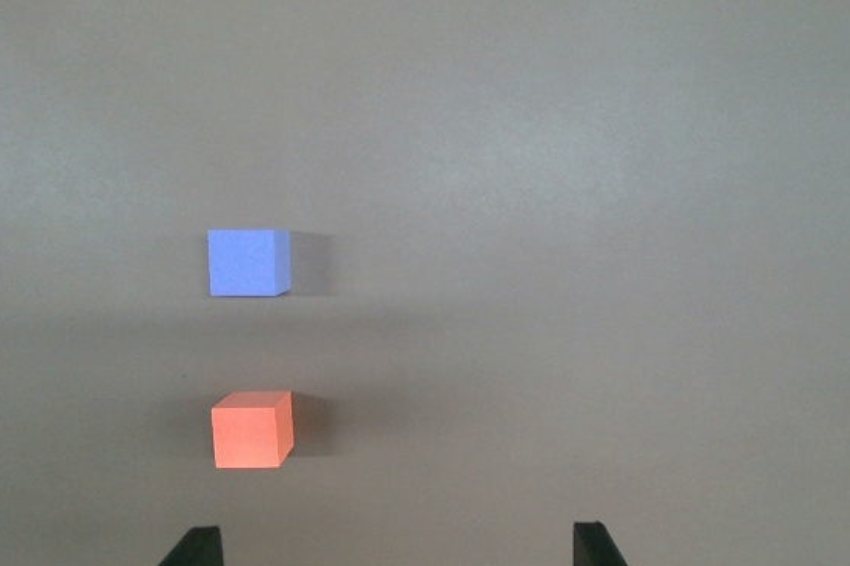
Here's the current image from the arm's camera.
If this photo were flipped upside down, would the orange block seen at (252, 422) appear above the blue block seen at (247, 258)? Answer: yes
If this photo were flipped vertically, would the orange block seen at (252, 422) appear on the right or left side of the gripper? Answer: left
